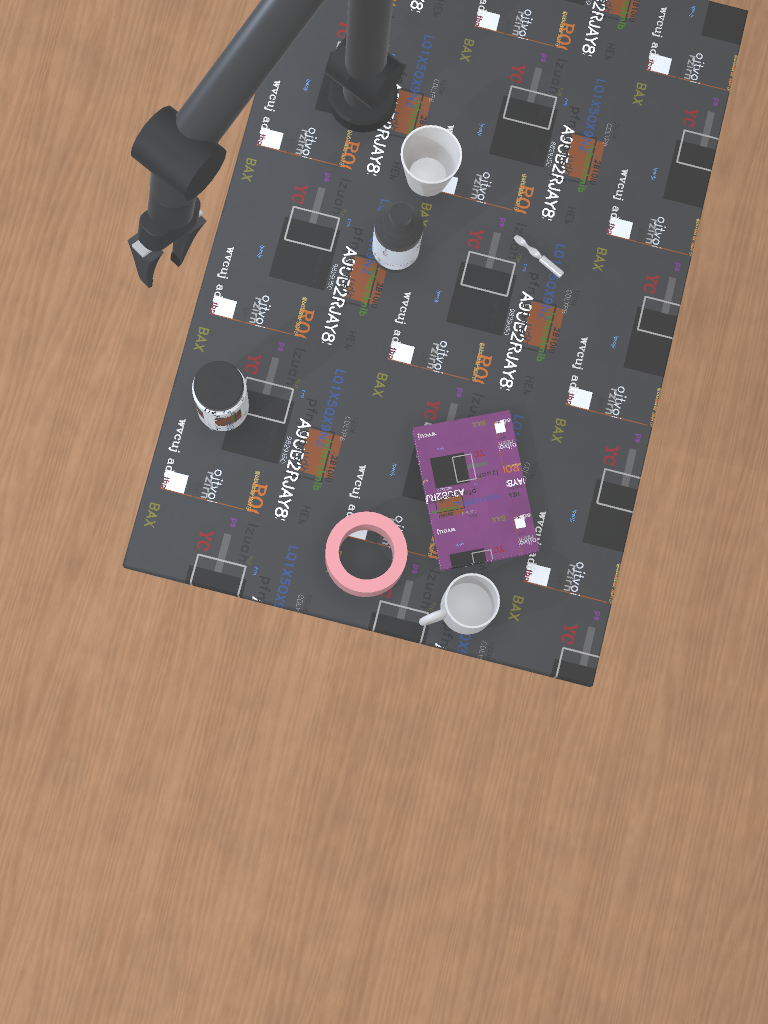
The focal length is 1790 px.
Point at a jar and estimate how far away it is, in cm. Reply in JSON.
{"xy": [220, 396], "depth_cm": 238.1}
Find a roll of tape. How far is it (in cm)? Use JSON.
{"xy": [378, 527], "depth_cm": 244.2}
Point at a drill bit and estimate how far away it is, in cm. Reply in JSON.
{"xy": [541, 258], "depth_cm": 255.5}
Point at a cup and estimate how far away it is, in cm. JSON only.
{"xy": [430, 159], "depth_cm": 258.0}
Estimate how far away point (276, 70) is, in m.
2.598
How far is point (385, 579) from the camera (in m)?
2.428
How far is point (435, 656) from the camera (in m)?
3.279
